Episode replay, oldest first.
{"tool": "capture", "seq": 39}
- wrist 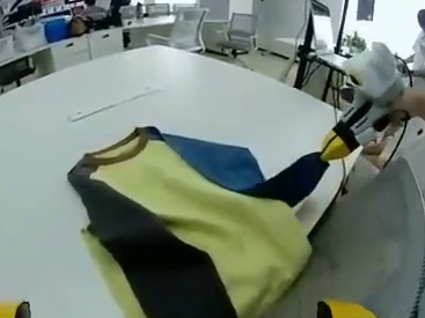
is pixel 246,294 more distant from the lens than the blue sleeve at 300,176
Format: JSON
{"answer": false}

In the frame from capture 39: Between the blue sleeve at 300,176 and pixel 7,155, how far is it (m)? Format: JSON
{"answer_m": 0.620}

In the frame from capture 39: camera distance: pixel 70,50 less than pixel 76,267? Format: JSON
{"answer": false}

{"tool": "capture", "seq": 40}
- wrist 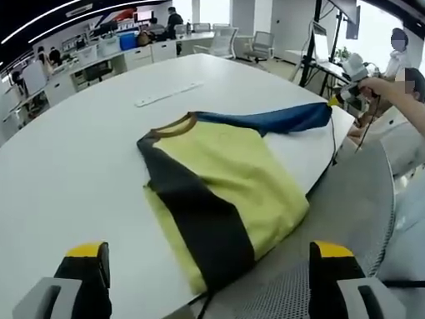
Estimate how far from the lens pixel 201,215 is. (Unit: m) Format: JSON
{"answer_m": 0.288}

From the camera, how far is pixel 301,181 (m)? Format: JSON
{"answer_m": 0.354}

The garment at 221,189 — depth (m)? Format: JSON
{"answer_m": 0.327}

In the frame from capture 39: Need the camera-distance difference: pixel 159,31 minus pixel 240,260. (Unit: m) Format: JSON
{"answer_m": 2.948}

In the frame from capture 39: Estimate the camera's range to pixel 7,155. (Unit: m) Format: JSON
{"answer_m": 0.433}

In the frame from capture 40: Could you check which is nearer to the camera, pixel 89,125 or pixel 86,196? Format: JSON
{"answer": "pixel 86,196"}

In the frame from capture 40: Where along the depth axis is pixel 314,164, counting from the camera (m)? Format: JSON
{"answer_m": 0.391}

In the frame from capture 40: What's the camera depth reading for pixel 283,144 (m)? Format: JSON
{"answer_m": 0.439}

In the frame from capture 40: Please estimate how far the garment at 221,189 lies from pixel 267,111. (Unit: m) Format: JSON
{"answer_m": 0.358}

